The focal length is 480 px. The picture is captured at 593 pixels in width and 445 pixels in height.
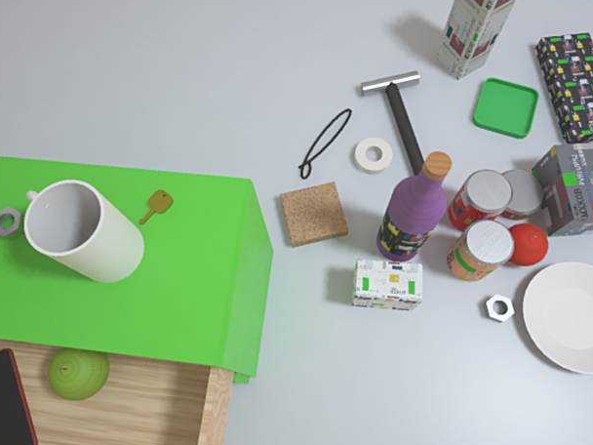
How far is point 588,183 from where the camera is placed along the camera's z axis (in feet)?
2.53

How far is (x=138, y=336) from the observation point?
519mm

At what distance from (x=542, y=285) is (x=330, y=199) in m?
0.38

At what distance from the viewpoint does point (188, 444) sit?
0.61 meters

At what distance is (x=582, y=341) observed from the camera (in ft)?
2.54

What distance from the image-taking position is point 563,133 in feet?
2.94

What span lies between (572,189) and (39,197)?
0.75m

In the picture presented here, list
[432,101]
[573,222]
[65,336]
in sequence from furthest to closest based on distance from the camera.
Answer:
[432,101], [573,222], [65,336]

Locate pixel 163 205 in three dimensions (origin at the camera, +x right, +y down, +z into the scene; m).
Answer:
(-0.156, -0.020, 0.565)

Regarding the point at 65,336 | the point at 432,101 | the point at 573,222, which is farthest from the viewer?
the point at 432,101

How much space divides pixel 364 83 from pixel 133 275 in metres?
0.59

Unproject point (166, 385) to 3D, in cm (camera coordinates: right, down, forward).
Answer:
(-17.1, 21.5, 63.4)

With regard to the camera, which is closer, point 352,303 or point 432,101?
point 352,303

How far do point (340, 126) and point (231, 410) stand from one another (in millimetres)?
542

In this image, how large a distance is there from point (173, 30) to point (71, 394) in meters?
0.76

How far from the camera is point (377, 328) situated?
0.80 m

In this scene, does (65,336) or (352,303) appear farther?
(352,303)

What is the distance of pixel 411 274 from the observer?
735mm

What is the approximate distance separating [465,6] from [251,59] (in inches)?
16.37

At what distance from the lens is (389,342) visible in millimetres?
788

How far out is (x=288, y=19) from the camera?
3.348 feet

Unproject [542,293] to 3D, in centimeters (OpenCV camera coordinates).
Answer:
(40.3, 11.6, 79.6)
